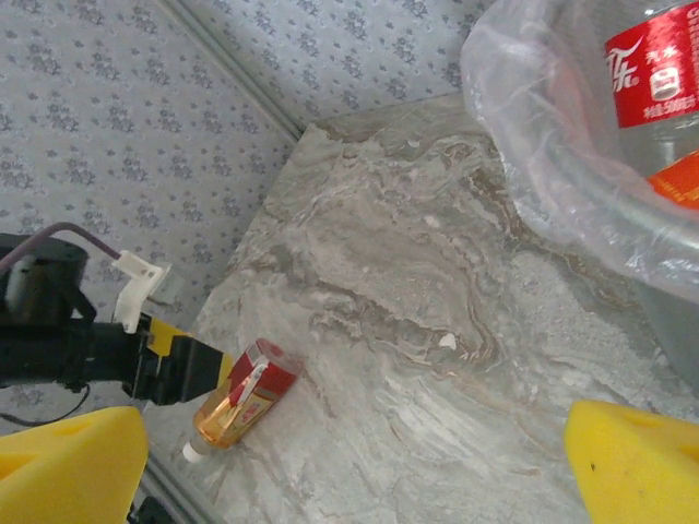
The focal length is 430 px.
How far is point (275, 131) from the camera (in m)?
0.96
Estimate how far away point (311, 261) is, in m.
0.69
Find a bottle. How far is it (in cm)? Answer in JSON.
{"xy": [265, 371], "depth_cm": 53.1}
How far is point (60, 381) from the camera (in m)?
0.37
